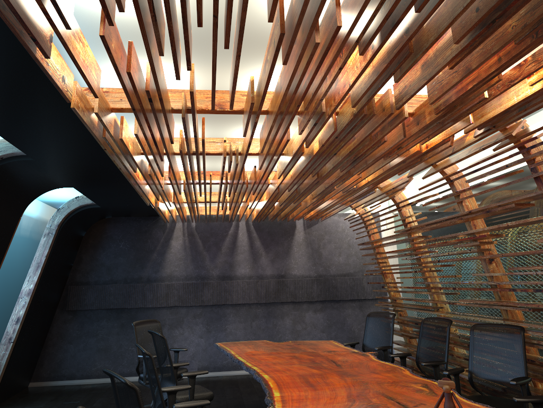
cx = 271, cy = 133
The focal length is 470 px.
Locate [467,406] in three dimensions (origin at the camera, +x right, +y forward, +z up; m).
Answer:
(1.41, 3.33, -1.95)

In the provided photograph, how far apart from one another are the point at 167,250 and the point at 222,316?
1.73m

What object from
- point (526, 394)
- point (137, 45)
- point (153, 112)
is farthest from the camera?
point (526, 394)

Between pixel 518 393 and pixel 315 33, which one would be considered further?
pixel 518 393

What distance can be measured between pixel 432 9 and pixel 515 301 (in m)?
3.92

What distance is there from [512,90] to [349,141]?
1.57m

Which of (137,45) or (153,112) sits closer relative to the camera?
(153,112)

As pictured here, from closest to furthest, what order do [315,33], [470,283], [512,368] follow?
[315,33] < [512,368] < [470,283]

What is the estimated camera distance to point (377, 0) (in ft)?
7.06

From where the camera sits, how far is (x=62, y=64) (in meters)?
2.98

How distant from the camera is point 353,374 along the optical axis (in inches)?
179

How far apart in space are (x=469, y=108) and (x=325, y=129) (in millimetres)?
1233

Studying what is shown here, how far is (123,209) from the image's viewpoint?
851 cm

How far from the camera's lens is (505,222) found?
252 inches

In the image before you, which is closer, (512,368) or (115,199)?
(512,368)

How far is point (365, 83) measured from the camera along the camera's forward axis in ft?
10.3

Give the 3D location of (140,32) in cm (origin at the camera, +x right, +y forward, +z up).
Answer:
(-101, 357, 78)

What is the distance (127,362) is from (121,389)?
6.97 meters

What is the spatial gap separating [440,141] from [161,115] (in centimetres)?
256

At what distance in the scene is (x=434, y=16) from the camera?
8.15 feet

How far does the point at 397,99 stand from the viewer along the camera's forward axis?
345cm

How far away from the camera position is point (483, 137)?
13.7 feet

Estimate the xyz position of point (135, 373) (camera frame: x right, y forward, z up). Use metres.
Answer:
(-2.57, 8.78, -4.52)
